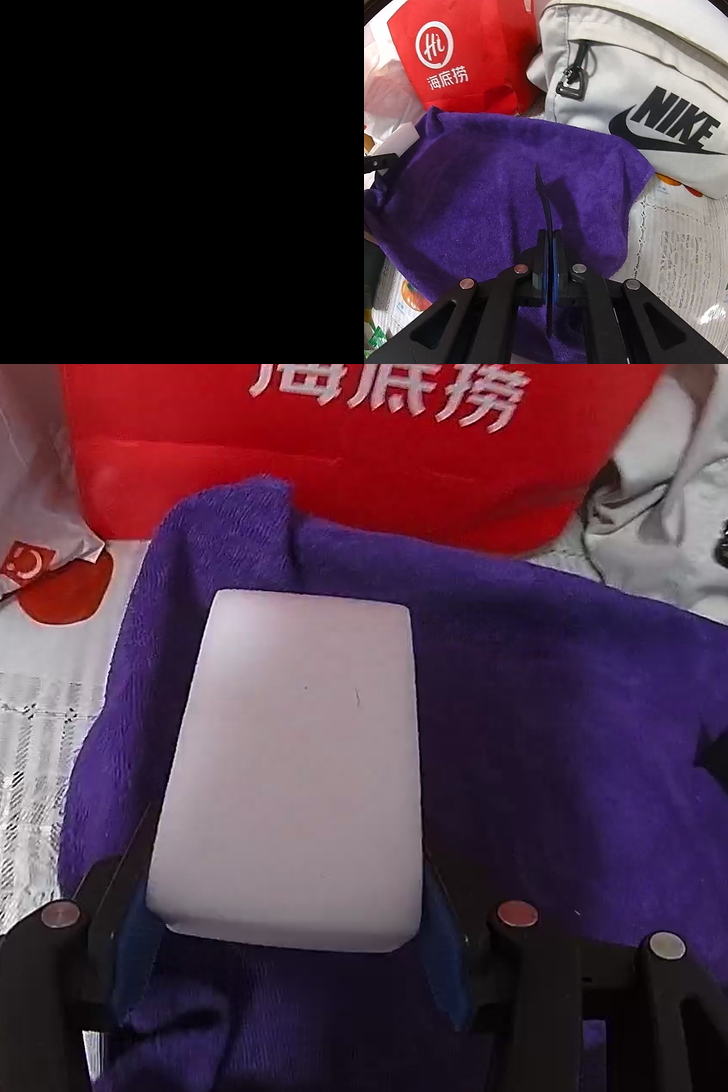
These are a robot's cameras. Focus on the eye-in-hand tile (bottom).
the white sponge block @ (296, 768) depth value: 10.1 cm
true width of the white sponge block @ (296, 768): 4.9 cm
